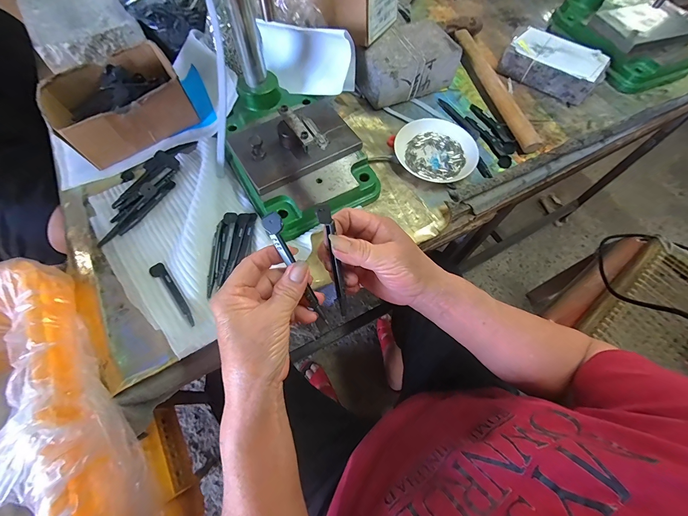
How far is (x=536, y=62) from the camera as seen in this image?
1.615 feet

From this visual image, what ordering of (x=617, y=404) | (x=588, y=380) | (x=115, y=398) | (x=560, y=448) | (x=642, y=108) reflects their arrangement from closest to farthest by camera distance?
(x=560, y=448)
(x=617, y=404)
(x=588, y=380)
(x=115, y=398)
(x=642, y=108)

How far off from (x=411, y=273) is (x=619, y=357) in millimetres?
197

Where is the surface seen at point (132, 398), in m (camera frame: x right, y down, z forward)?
(-0.220, 0.146, 0.312)

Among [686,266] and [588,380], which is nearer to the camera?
[588,380]

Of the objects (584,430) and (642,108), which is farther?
(642,108)

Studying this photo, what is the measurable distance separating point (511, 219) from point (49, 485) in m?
1.188

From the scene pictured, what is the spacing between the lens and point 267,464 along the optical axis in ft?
0.700

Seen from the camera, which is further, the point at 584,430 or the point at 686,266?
the point at 686,266

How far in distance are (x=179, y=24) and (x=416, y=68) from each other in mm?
365

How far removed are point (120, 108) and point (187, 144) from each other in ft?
0.266

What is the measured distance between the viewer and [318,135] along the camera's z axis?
39.0 cm

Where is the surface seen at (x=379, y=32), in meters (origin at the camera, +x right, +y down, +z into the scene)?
(0.055, -0.345, 0.462)

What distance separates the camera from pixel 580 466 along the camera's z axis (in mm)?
181

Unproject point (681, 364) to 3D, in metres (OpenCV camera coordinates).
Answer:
(0.547, 0.173, 0.488)

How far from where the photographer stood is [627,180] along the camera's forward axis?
105.0 cm

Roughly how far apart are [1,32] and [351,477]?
3.587 ft

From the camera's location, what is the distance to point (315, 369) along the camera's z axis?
0.791m

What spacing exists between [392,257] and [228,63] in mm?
410

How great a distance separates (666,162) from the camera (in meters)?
1.070

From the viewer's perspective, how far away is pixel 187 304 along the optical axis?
1.108ft

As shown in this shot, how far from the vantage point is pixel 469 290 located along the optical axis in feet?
0.936

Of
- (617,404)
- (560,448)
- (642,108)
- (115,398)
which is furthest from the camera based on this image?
(642,108)
